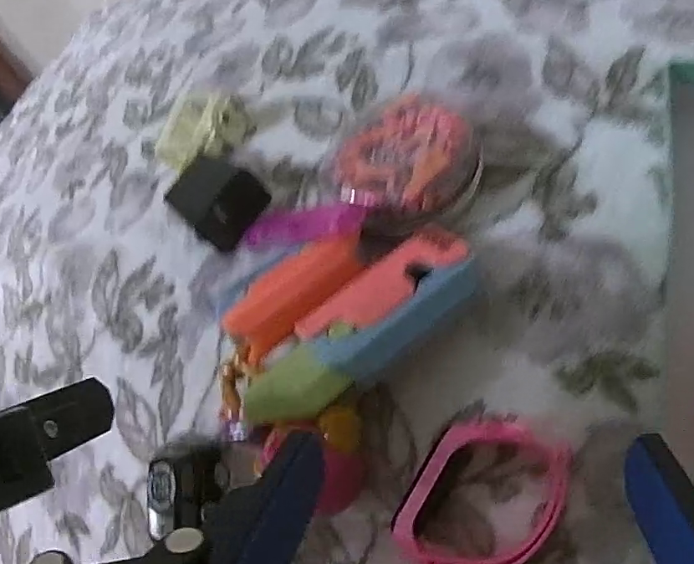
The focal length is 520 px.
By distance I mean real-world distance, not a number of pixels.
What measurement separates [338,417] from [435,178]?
0.10 m

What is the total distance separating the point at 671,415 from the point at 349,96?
9.41 inches

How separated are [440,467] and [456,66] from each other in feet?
0.69

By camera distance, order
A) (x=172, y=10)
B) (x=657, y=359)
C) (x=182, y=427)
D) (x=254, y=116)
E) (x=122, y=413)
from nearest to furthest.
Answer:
(x=657, y=359), (x=182, y=427), (x=122, y=413), (x=254, y=116), (x=172, y=10)

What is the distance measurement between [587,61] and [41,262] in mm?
403

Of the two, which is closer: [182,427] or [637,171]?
[637,171]

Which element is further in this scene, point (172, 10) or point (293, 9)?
point (172, 10)

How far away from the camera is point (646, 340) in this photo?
0.17 m

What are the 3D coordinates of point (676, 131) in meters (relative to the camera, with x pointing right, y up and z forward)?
(0.145, 0.071, 0.191)

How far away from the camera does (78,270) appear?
33.0 cm

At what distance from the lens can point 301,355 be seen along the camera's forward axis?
0.19 meters

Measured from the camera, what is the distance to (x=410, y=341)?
178 millimetres

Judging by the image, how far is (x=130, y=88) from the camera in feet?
1.44

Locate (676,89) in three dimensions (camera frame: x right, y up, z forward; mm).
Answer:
(144, 91, 186)

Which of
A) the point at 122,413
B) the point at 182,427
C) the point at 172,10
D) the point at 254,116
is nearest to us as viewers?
the point at 182,427

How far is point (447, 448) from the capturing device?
16.4cm

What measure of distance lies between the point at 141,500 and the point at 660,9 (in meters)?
0.39

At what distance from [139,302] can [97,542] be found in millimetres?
138

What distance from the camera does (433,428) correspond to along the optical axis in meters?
0.19

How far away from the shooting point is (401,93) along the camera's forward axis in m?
0.28

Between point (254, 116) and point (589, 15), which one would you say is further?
point (254, 116)

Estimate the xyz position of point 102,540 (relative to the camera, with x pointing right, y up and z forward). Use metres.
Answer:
(-0.141, -0.133, 0.231)

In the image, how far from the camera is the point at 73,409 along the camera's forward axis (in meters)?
0.14
